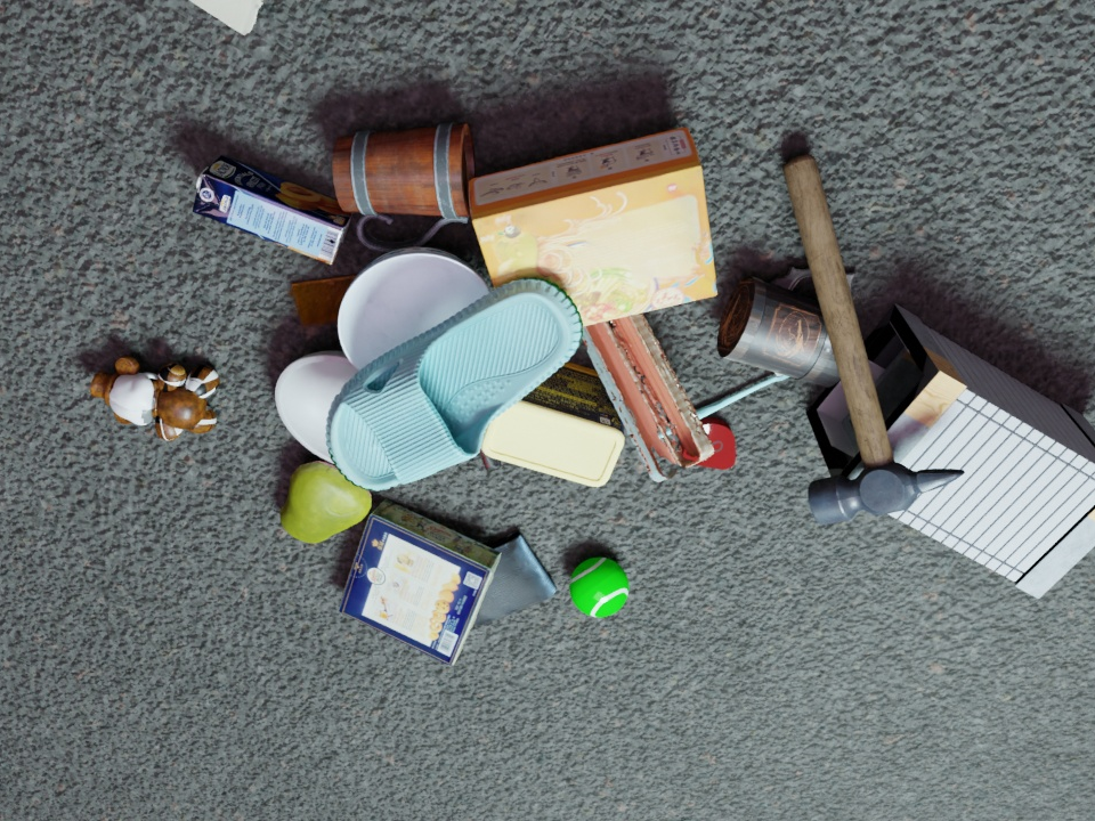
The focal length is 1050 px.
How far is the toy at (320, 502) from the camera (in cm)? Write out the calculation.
Opposite edges: (282, 507), (371, 507)
Real size across the view ≈ 9.5 cm
Apparent size = 371 - 282 = 89 px
Distance = focal length · real size / apparent size = 1050 · 9.5 / 89 = 112.1 cm
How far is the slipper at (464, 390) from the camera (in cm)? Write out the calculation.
Opposite edges: (331, 459), (579, 314)
Real size across the view ≈ 25.3 cm
Apparent size = √((579 - 331)² + (459 - 314)²) = 287 px
Distance = focal length · real size / apparent size = 1050 · 25.3 / 287 = 92.6 cm
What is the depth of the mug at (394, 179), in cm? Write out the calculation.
Opposite edges: (332, 177), (472, 177)
Real size across the view ≈ 12.4 cm
Apparent size = 472 - 332 = 140 px
Distance = focal length · real size / apparent size = 1050 · 12.4 / 140 = 93.0 cm
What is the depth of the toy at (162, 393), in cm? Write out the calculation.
Opposite edges: (91, 396), (215, 411)
Real size across the view ≈ 12.5 cm
Apparent size = √((215 - 91)² + (411 - 396)²) = 125 px
Distance = focal length · real size / apparent size = 1050 · 12.5 / 125 = 105.0 cm
